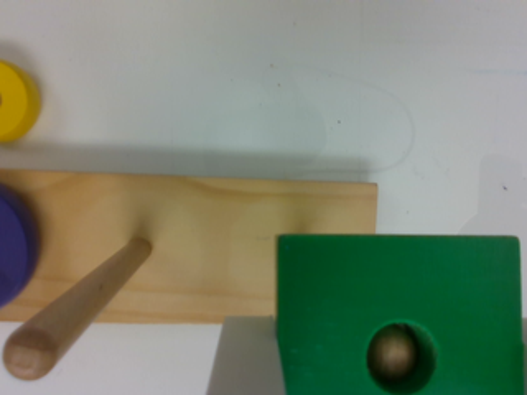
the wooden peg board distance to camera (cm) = 29
